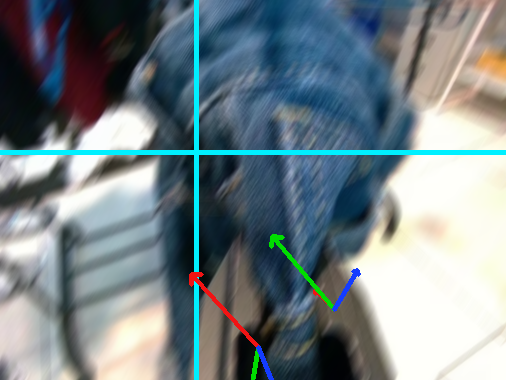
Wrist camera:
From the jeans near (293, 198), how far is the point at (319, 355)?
about 35 mm
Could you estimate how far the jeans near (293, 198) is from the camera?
about 71 mm
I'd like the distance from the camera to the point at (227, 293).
about 73 mm
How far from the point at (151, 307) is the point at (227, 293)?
about 980 mm
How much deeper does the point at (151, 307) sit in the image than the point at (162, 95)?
about 812 mm
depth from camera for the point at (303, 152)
about 75 mm
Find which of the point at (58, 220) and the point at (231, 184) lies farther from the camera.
the point at (58, 220)
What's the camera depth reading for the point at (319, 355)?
about 70 mm
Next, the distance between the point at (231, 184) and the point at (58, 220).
about 1360 mm
